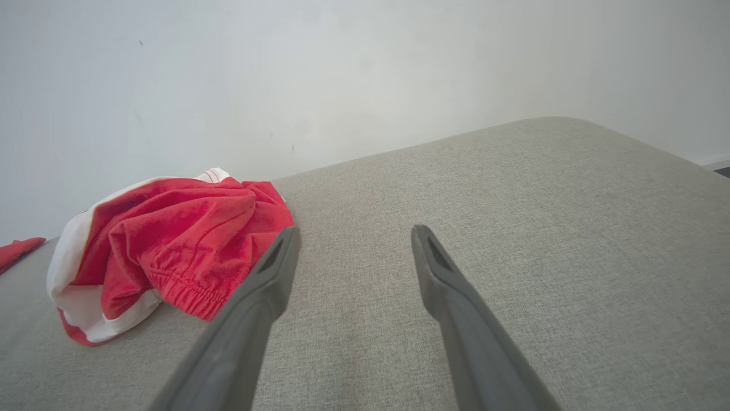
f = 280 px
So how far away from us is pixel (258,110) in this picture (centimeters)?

Around 53.9 centimeters

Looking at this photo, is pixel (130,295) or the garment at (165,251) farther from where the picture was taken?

Pixel (130,295)

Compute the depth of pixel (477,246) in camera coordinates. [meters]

Around 0.216 meters

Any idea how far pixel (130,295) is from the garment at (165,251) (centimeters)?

Around 7.1 centimeters

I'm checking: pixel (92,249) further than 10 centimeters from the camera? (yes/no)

Yes

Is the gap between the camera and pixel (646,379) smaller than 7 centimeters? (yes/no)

No

